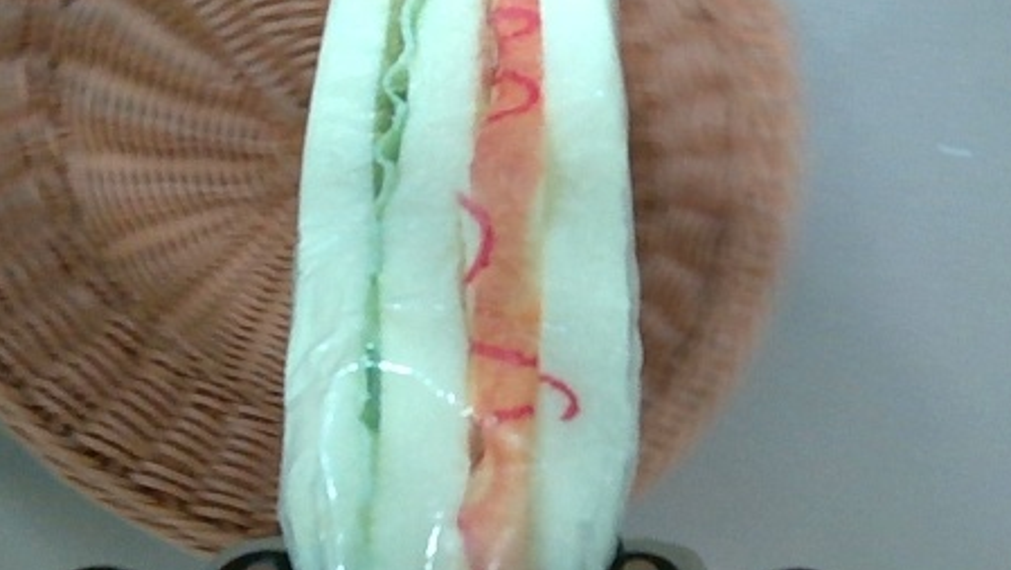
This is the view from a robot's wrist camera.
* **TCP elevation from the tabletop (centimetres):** 16
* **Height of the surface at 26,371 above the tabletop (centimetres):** 4
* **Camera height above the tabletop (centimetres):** 31
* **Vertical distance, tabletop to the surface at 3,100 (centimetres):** 2
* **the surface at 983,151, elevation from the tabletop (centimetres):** 0
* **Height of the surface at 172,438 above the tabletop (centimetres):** 3
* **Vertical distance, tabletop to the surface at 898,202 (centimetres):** 0
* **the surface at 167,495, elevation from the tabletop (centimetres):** 4
